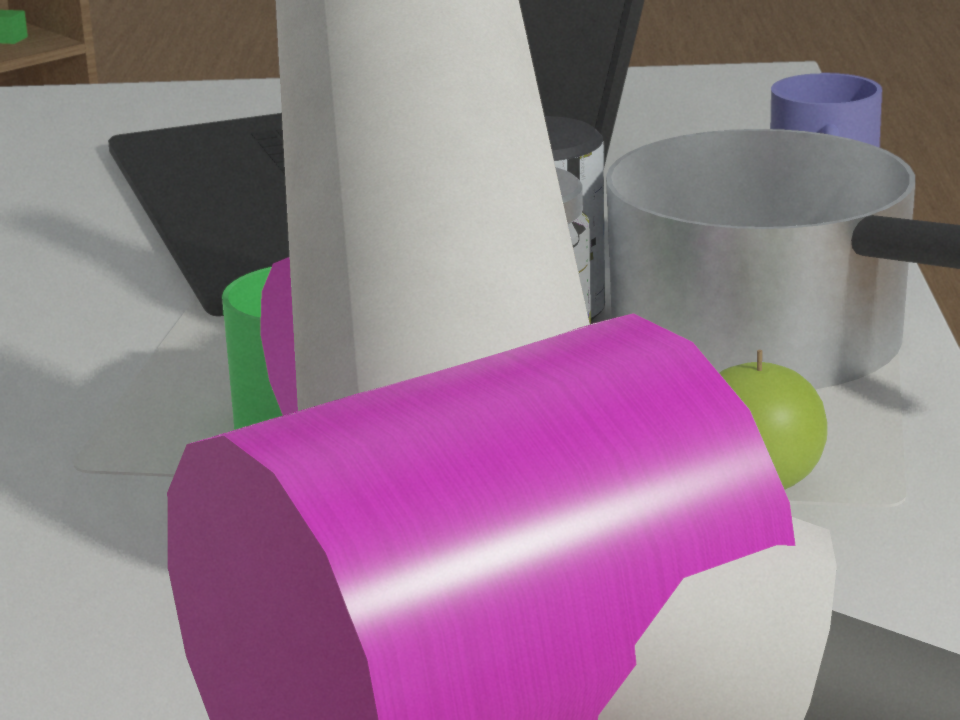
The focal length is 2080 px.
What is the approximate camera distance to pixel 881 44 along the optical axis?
4.122m

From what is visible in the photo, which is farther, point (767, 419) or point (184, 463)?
point (767, 419)

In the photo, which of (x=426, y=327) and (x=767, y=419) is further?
(x=767, y=419)

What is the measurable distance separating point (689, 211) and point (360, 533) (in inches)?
33.79

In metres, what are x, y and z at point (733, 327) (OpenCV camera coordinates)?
(0.135, -0.017, 1.105)

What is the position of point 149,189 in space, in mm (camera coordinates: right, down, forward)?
(-227, -117, 1427)

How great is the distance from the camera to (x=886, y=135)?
359.5cm

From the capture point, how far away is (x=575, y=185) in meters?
0.999

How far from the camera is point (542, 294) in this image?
49.4cm

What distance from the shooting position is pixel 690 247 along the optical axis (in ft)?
3.596

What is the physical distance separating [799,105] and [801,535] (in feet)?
2.865

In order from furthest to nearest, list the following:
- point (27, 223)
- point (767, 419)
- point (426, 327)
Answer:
point (27, 223), point (767, 419), point (426, 327)

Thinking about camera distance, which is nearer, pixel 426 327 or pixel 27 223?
pixel 426 327

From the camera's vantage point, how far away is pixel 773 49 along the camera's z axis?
4117 mm

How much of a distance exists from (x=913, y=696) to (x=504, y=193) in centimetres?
15.9

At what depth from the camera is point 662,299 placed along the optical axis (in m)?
1.121

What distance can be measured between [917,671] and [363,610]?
134mm

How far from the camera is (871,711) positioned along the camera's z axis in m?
0.452

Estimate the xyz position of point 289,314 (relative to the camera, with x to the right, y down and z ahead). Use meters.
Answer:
(-0.081, -0.019, 0.886)

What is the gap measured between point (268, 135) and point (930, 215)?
6.241 feet

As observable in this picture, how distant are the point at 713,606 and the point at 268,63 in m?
3.804

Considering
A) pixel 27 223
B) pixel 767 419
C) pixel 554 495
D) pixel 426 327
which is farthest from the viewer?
pixel 27 223

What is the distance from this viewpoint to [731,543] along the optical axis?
1.446 feet
